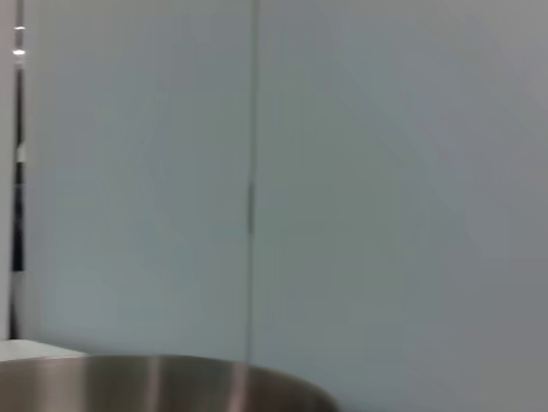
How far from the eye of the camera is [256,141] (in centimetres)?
71.1

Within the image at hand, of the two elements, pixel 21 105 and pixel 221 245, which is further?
pixel 21 105

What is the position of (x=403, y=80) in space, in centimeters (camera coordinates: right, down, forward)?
(10.6, -10.3, 60.7)

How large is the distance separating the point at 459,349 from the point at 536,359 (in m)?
0.061

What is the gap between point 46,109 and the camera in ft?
3.023

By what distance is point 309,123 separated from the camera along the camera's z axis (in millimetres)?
669

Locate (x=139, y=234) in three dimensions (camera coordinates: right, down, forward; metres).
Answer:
(-0.153, 0.033, 0.825)

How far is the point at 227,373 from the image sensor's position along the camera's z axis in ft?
1.317

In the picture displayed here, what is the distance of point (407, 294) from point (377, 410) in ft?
0.356

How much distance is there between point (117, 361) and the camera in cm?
42.0

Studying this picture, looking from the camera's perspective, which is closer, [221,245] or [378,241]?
[378,241]

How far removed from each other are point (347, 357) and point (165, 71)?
35.7 cm

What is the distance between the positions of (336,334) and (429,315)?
0.315ft

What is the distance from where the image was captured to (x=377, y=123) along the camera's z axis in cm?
62.5

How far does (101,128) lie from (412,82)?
40.3 centimetres

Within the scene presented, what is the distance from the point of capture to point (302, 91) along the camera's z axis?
26.52 inches

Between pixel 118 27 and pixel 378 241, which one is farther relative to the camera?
pixel 118 27

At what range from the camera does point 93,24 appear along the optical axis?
2.812 ft

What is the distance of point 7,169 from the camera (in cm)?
93.1

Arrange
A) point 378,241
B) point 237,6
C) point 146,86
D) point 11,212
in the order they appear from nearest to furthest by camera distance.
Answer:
point 378,241 → point 237,6 → point 146,86 → point 11,212

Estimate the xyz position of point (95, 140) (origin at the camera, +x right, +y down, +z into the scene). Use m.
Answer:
(-0.211, -0.077, 0.864)

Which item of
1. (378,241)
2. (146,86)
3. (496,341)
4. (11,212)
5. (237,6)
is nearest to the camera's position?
(496,341)

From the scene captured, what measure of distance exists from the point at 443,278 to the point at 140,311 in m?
0.379
